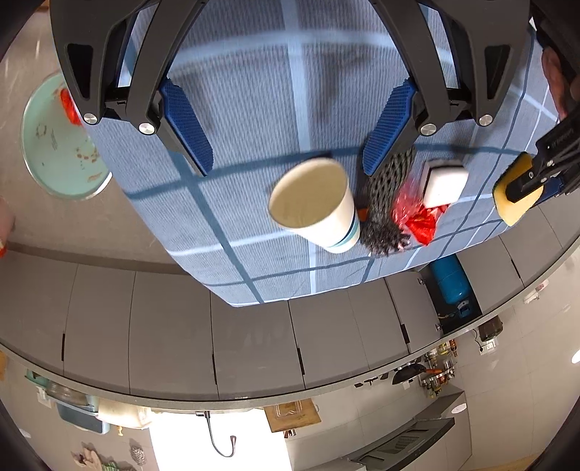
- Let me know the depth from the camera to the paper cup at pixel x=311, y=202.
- 177 mm
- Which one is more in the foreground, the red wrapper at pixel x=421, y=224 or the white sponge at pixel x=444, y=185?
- The white sponge
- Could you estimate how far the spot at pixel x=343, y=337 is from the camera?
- 1156 mm
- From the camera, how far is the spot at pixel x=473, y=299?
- 1293 mm
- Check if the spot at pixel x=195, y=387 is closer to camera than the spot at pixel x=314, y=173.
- No
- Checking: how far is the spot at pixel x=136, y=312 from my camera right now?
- 850 mm
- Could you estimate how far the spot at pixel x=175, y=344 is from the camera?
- 841 mm
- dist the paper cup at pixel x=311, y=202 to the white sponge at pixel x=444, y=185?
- 161 mm
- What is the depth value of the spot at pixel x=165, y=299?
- 961 mm
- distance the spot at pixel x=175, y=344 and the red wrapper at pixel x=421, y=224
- 1049 mm
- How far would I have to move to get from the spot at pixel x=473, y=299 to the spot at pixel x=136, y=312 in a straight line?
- 2286 mm
